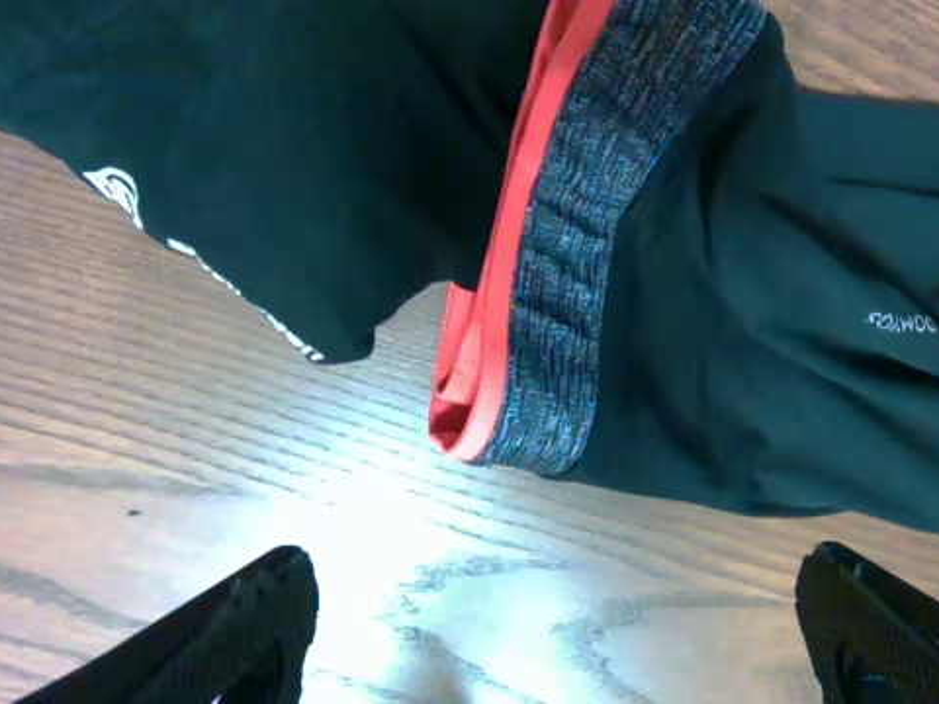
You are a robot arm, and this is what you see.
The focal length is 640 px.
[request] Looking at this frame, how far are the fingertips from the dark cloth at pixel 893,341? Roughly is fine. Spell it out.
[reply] ten inches
